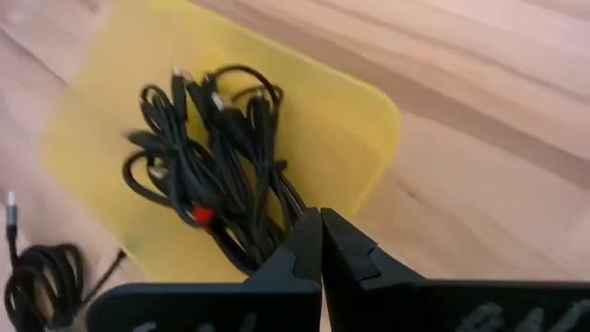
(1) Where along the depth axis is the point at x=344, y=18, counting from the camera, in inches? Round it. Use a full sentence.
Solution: From where the picture was taken, the point at x=344, y=18 is about 8 in away.
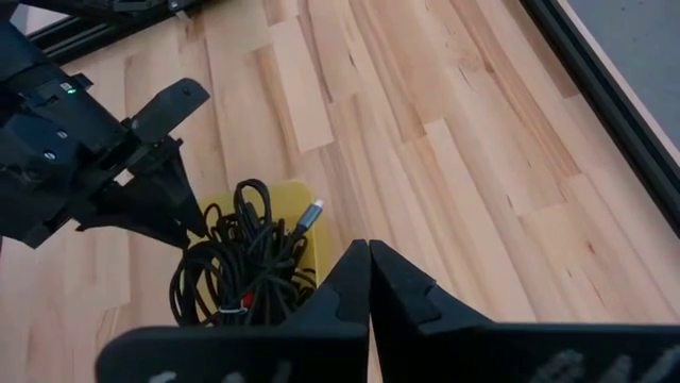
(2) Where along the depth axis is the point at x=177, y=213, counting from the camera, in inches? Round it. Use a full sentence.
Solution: From where the picture was taken, the point at x=177, y=213 is about 10 in away.
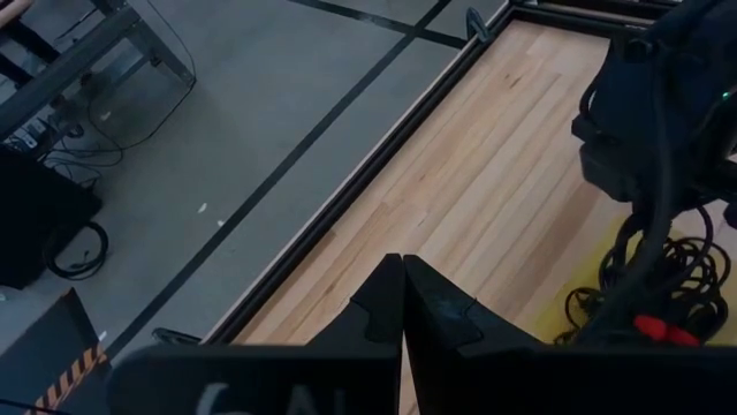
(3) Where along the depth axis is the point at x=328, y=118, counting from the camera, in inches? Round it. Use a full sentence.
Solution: From where the picture was taken, the point at x=328, y=118 is about 81 in away.
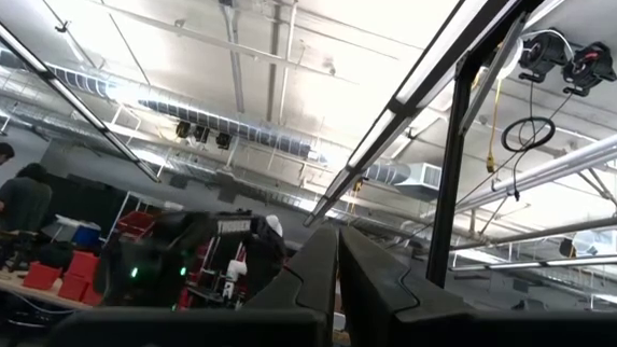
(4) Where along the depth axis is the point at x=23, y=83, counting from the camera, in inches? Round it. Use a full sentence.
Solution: From where the picture was taken, the point at x=23, y=83 is about 162 in away.
